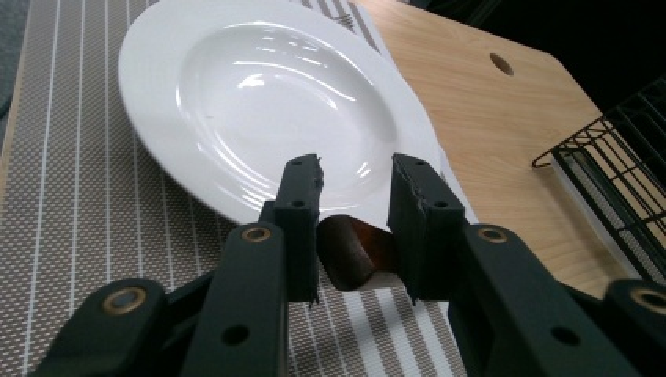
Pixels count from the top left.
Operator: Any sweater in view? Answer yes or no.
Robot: No
Operator: Depth of the white plate at column 269, row 102 from the viewer? Answer in a sentence. If something is missing from the image, reply 'n/a'.
Robot: Relative to the camera, the white plate at column 269, row 102 sits at a depth of 24.5 centimeters.
Operator: If I'm looking through this camera, how far away is the grey striped placemat at column 69, row 157? Answer in a sentence. If something is missing from the image, reply 'n/a'.
Robot: The grey striped placemat at column 69, row 157 is at a depth of 17.7 centimeters.
